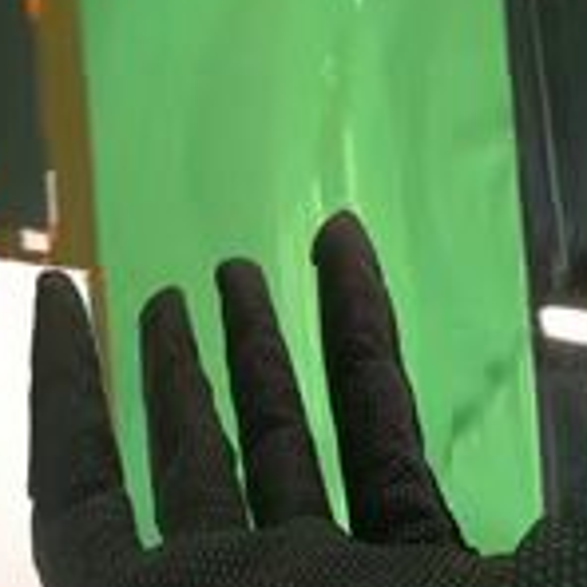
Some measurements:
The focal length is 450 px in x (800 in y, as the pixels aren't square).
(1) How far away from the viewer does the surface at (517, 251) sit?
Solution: 1.44 m
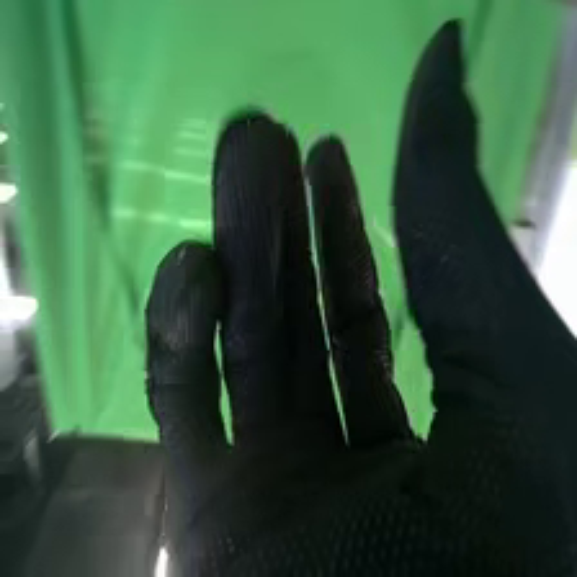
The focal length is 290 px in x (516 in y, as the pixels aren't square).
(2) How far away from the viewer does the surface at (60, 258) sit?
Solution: 1.12 m
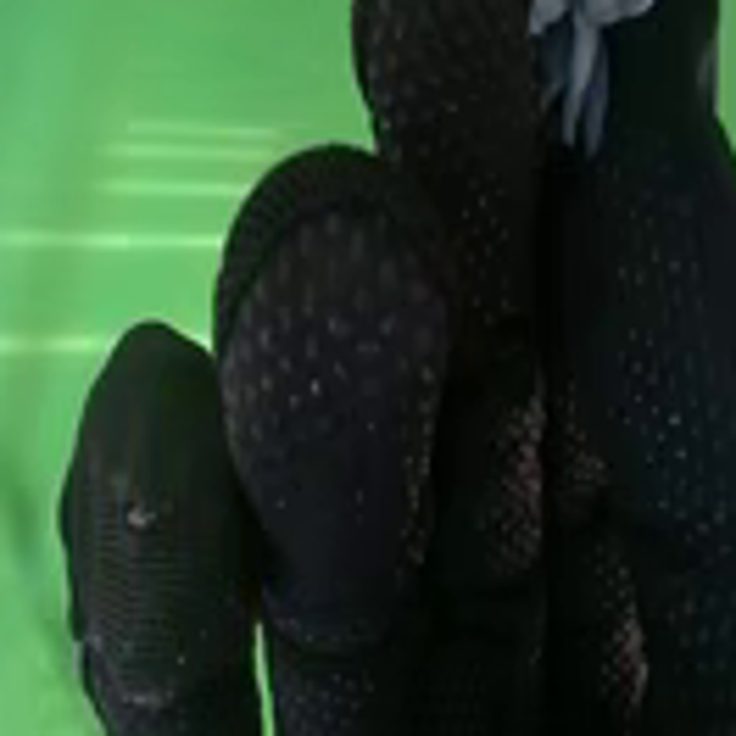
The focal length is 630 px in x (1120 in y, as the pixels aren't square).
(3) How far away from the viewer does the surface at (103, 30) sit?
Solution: 1.06 m
